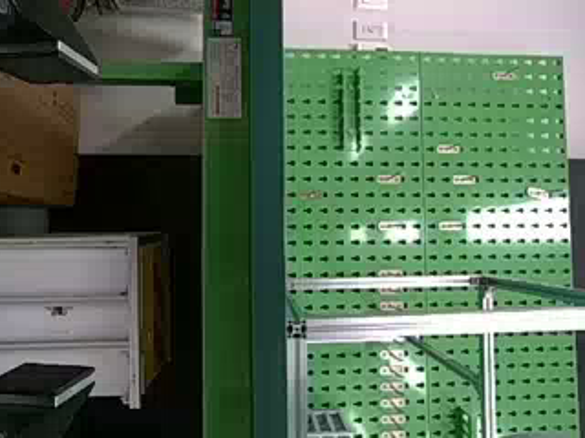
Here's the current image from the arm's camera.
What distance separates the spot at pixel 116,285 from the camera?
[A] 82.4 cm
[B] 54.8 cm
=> [A]
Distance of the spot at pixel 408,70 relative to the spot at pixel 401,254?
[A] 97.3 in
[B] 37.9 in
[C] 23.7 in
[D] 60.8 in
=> [C]
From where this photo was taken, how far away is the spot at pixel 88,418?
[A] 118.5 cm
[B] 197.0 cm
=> [A]
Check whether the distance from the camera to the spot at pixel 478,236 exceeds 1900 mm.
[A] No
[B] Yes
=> [A]
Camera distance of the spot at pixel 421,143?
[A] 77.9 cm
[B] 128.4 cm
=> [B]
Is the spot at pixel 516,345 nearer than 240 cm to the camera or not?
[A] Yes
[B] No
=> [A]
